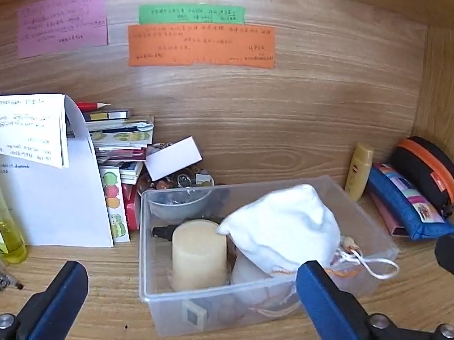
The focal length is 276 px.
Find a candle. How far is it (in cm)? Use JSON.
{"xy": [197, 255], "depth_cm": 24.5}
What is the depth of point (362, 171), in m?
0.398
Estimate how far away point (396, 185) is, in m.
0.350
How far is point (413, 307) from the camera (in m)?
0.230
